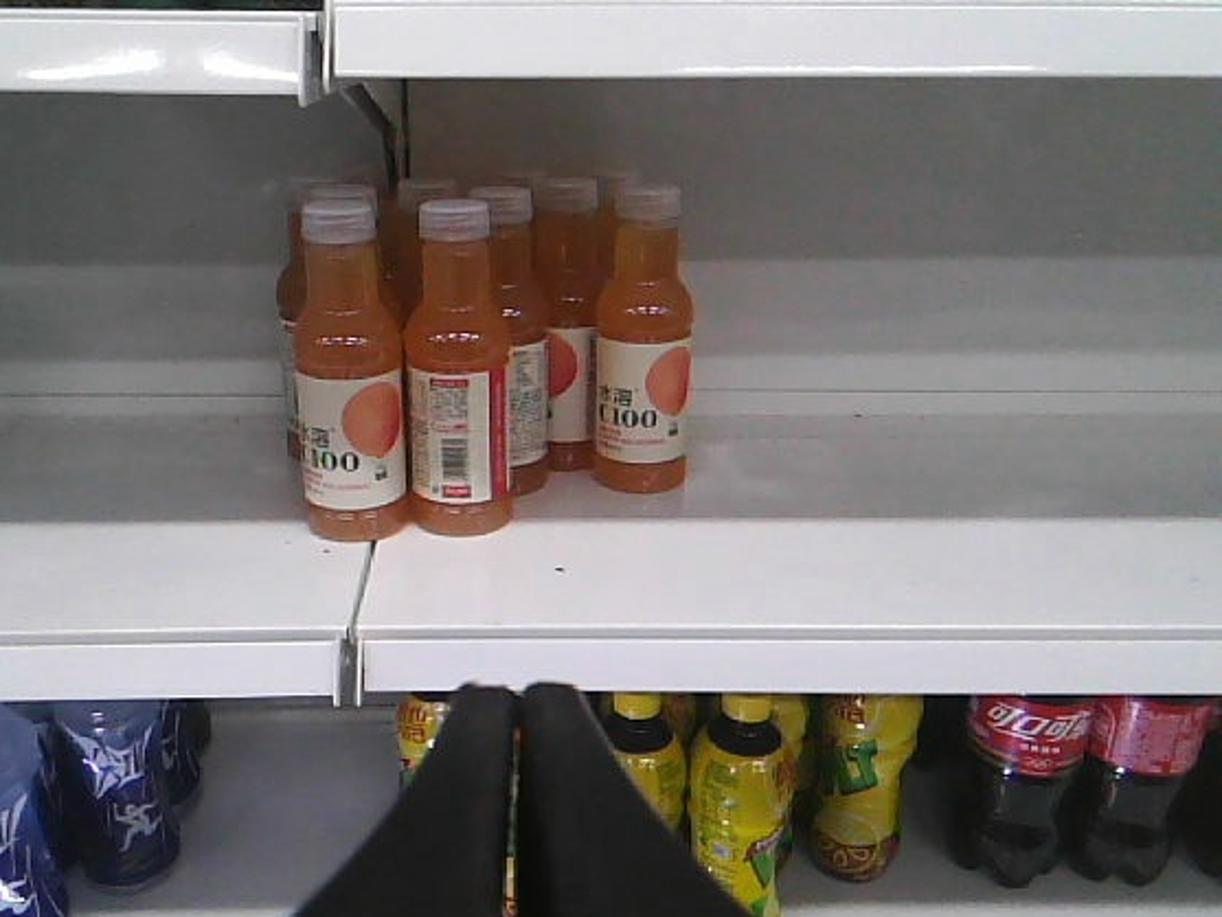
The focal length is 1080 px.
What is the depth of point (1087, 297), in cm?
84.7
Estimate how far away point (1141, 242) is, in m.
0.83
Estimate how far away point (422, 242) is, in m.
0.62
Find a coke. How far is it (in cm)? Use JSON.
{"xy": [1146, 740], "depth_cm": 74.9}
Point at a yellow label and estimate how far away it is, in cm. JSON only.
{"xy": [867, 729], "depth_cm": 75.0}
